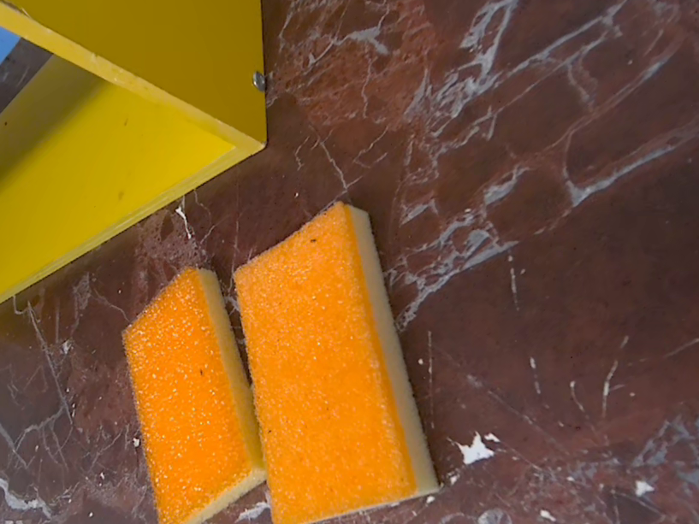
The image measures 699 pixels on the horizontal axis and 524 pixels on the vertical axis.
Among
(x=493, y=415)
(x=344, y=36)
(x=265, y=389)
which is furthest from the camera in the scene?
(x=344, y=36)

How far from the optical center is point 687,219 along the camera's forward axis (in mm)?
196

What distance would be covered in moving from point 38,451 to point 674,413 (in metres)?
0.413

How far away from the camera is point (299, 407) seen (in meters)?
0.242

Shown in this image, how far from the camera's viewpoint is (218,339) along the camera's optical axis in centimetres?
29.0

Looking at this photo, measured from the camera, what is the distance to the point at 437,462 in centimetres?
22.3

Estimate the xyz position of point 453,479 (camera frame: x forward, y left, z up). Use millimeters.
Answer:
(218, -37, -76)

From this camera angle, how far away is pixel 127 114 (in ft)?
1.317

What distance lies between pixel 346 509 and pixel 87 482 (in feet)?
0.760

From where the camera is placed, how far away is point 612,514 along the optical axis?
0.187 m

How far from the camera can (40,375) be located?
0.434 meters

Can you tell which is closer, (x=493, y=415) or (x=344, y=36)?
(x=493, y=415)

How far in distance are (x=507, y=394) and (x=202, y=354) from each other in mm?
150

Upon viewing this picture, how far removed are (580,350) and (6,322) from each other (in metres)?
0.489

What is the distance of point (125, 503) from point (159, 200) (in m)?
0.180

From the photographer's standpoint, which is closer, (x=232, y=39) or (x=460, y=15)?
(x=460, y=15)

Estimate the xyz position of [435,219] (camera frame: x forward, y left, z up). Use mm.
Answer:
(247, -33, 16)

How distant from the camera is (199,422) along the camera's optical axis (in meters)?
0.277

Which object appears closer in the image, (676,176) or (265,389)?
(676,176)

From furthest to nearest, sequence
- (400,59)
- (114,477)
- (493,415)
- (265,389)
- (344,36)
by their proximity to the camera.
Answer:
(114,477) → (344,36) → (400,59) → (265,389) → (493,415)

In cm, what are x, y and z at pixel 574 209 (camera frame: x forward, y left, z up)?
(21.6, -7.5, 1.6)

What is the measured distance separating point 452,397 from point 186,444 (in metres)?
0.138

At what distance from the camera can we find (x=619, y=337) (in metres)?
0.198
